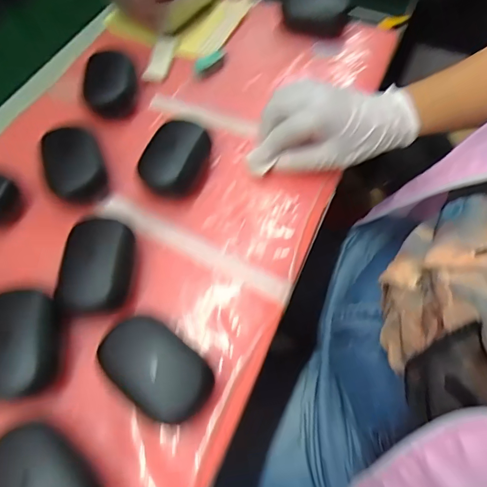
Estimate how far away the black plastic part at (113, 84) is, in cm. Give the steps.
Edges: (110, 50), (110, 119)
Real size: about 7.3 cm
Size in pixels = 119 - 50 = 69 px
Focal length: about 370 px
Depth = focal length * real size / size in pixels = 370 * 7.3 / 69 = 39.1 cm
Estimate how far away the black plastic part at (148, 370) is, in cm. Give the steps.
Edges: (114, 327), (198, 411)
Real size: about 8.6 cm
Size in pixels = sqrt((198 - 114)^2 + (411 - 327)^2) = 119 px
Depth = focal length * real size / size in pixels = 370 * 8.6 / 119 = 26.7 cm
